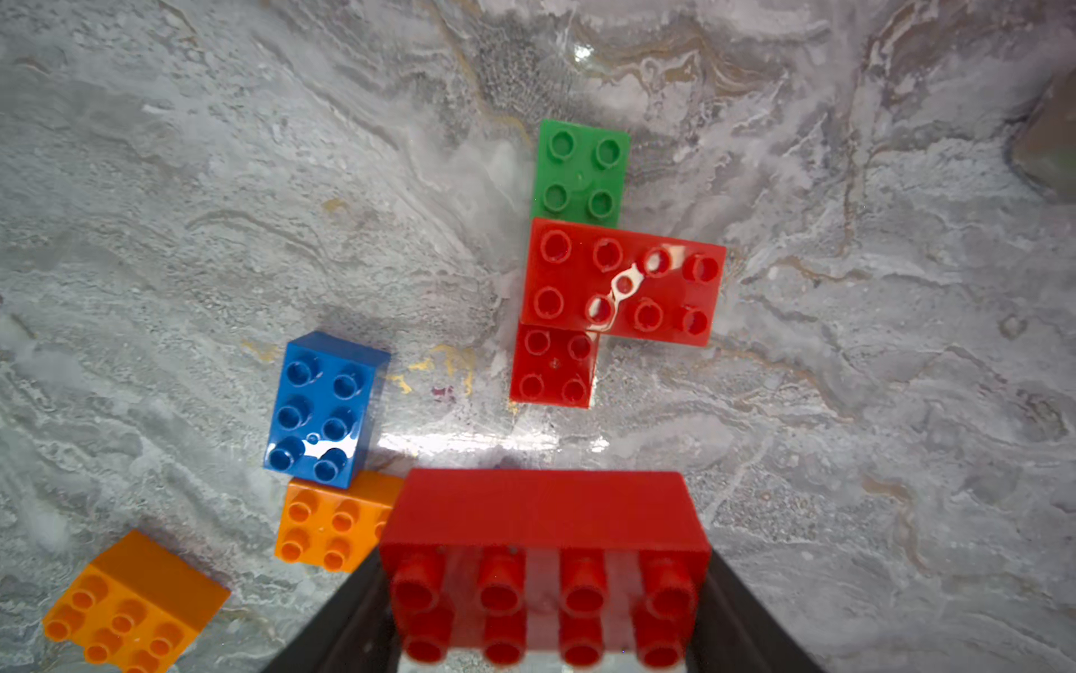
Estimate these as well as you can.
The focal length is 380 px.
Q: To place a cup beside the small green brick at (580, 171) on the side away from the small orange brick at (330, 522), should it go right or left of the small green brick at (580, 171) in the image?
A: right
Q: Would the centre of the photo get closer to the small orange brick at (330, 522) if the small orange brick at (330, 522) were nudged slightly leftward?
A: no
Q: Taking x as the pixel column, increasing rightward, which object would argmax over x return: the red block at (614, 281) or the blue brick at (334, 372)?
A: the red block
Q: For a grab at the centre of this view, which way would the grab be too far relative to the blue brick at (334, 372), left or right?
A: right
